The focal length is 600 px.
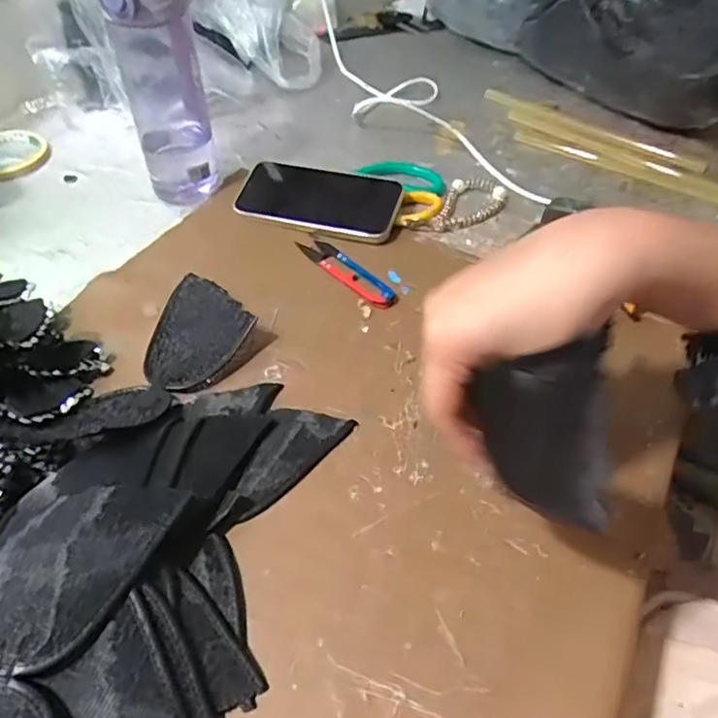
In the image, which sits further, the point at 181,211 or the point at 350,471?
the point at 181,211

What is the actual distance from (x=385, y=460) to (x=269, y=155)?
1.351 ft

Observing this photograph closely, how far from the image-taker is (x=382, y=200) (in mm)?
572

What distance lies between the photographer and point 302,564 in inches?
14.14

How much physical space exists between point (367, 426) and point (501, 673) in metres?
0.174

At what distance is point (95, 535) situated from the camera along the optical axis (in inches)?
12.66

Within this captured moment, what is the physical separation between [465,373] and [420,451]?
0.133 m

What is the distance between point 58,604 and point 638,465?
1.164 ft

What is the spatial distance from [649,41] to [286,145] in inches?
16.02

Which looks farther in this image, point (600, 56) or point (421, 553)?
point (600, 56)

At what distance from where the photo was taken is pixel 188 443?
388 millimetres

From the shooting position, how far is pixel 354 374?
45.9 cm

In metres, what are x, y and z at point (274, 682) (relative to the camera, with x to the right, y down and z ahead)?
(-0.045, 0.171, 0.317)

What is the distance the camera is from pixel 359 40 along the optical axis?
0.842 meters

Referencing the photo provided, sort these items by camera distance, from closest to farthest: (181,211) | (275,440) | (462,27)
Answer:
(275,440) < (181,211) < (462,27)

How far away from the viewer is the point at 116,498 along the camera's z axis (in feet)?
1.112

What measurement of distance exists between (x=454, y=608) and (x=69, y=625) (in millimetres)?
202

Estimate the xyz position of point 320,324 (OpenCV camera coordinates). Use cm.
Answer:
(-3.2, -2.8, 49.4)

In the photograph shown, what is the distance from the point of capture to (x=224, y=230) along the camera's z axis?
0.580 m

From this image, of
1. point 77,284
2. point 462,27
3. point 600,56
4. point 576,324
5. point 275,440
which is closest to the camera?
point 576,324

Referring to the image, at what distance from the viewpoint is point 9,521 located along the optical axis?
1.095ft

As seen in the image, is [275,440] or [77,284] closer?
[275,440]

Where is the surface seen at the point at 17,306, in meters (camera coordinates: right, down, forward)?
(-0.248, -0.038, 0.437)
